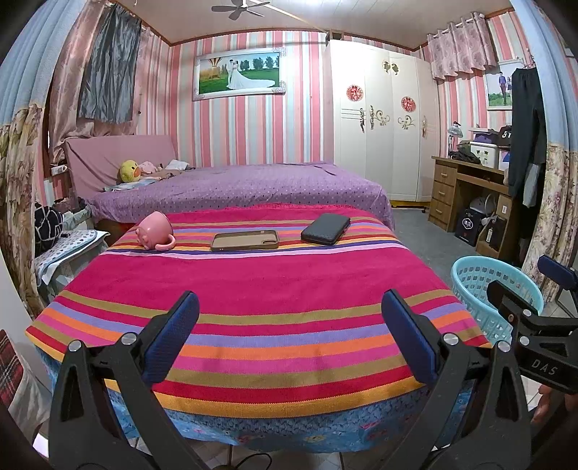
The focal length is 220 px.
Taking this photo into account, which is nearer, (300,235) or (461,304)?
(461,304)

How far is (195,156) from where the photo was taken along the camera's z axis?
2.932 meters

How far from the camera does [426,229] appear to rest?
1.935m

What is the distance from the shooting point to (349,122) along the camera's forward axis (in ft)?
7.575

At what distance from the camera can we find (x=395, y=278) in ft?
1.100

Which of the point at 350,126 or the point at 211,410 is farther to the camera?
the point at 350,126

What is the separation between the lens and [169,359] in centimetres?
7.3

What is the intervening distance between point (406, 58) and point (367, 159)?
161.6 cm

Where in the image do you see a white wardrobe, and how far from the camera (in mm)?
[379,119], 2301 mm

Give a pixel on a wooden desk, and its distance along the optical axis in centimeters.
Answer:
(466, 188), 167.3 centimeters

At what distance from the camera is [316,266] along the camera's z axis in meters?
0.387

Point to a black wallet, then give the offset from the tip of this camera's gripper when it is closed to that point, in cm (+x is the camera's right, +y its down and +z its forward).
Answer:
(325, 229), offset (8.3, -3.6, 37.7)

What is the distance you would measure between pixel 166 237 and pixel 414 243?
1.770 m

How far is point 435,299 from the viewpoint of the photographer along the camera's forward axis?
27.3 centimetres

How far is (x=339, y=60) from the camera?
2.044 m

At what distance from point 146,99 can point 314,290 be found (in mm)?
3083

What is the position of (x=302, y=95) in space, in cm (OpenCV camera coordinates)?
(18.5, -186.6, 271.1)

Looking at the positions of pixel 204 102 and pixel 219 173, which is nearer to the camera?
pixel 219 173

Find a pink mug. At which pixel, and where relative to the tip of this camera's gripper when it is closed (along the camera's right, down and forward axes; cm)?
(154,229), offset (-29.8, -3.6, 29.9)

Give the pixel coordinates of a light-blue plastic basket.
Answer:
(484,259)

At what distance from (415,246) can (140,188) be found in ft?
7.316

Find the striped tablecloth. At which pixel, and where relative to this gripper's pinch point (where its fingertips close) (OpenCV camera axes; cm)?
(289,274), offset (0.0, 3.8, 23.3)

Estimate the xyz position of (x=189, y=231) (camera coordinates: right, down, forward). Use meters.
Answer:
(-0.255, 0.004, 0.530)
